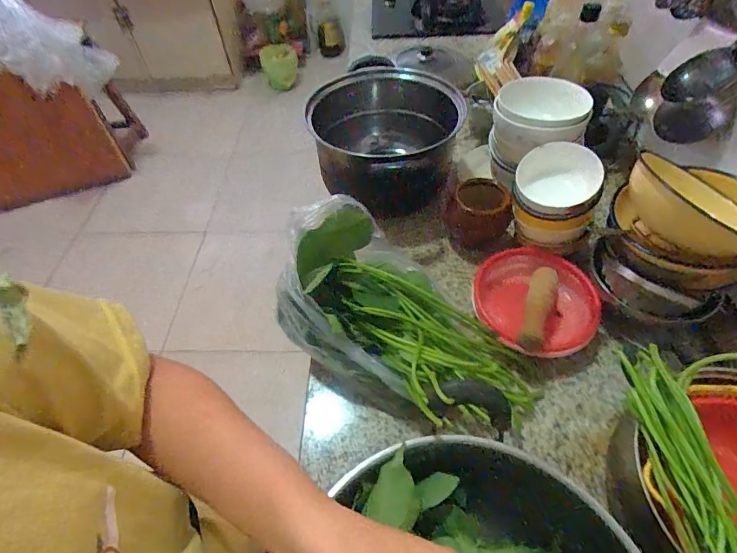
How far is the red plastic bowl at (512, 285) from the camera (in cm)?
62.9
